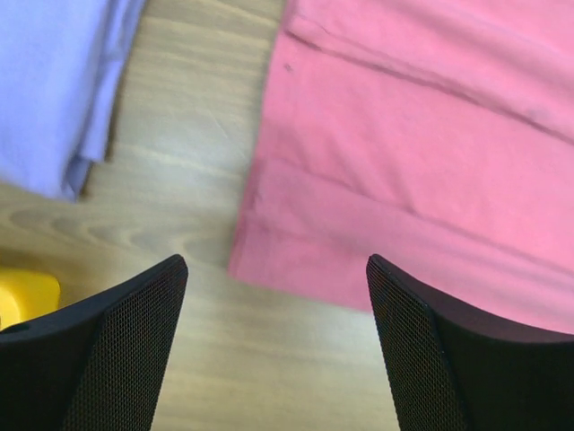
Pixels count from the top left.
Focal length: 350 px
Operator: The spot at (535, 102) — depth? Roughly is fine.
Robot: The scene depth at the spot at (535, 102) is 25 cm.
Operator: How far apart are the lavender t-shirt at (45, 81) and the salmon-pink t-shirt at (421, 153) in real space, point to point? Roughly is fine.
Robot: The real-world distance between the lavender t-shirt at (45, 81) and the salmon-pink t-shirt at (421, 153) is approximately 24 cm.
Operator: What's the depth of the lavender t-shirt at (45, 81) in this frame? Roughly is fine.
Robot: From the lens, the lavender t-shirt at (45, 81) is about 20 cm away.
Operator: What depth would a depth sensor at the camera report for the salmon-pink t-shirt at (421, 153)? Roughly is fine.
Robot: The image puts the salmon-pink t-shirt at (421, 153) at a depth of 25 cm.
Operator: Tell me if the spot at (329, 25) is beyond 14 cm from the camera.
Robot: yes
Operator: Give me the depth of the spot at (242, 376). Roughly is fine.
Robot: From the look of it, the spot at (242, 376) is 26 cm from the camera.
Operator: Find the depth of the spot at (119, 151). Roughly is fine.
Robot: From the lens, the spot at (119, 151) is about 23 cm away.
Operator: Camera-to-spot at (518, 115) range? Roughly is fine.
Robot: The image puts the spot at (518, 115) at a depth of 25 cm.
